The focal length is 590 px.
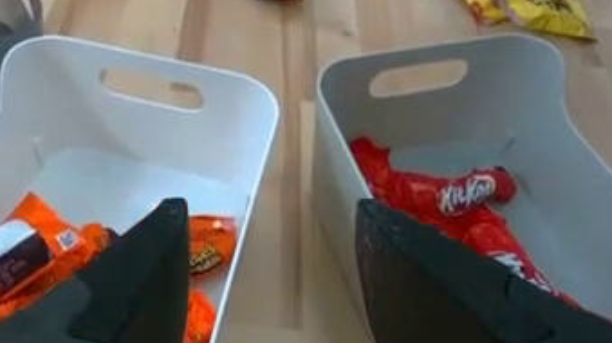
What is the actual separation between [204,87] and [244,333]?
0.394 ft

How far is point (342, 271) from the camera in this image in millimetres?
312

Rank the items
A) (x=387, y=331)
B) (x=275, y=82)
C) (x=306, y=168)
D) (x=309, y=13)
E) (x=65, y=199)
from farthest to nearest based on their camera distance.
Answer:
(x=309, y=13)
(x=275, y=82)
(x=306, y=168)
(x=65, y=199)
(x=387, y=331)

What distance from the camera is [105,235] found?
284 mm

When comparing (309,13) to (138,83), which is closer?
(138,83)

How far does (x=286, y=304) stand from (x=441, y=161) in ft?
0.44

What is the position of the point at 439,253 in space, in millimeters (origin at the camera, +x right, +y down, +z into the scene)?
(18, 11, 86)

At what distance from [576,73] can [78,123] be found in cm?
34.8

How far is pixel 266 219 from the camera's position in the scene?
12.91 inches

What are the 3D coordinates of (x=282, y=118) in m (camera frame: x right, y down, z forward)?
(-0.016, -0.034, 0.375)

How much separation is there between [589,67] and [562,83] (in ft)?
0.48

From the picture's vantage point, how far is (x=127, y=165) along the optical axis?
328 millimetres

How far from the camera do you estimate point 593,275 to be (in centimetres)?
32.7

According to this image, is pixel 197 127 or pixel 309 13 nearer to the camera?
pixel 197 127

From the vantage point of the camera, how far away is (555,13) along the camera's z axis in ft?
1.52

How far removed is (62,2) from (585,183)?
0.36m

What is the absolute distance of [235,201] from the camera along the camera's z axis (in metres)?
0.32

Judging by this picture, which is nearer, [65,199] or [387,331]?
[387,331]

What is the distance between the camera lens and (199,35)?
0.41 m

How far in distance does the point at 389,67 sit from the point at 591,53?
0.748 ft

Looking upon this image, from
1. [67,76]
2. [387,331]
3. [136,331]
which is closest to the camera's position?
[136,331]

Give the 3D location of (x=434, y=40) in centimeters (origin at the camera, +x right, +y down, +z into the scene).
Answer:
(9.3, -9.8, 44.5)

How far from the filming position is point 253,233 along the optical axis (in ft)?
1.05
